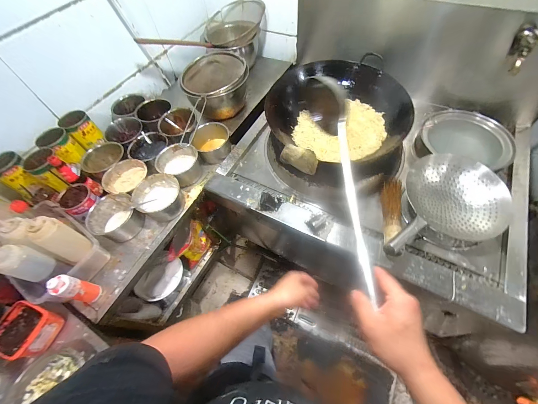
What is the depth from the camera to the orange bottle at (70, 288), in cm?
67.2
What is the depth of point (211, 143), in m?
0.92
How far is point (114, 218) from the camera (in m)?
0.78
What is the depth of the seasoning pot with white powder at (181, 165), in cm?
93.1
